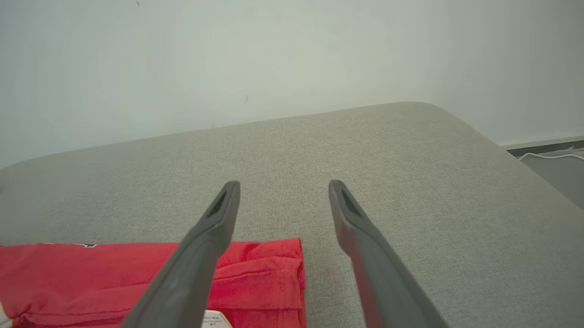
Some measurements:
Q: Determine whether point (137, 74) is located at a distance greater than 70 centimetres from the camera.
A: no
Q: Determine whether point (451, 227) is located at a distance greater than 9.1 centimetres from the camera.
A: yes
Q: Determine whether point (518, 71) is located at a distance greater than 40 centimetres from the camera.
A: yes
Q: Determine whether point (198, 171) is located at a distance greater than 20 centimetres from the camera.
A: yes
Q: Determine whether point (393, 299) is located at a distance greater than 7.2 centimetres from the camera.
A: no
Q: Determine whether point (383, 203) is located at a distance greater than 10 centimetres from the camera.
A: yes
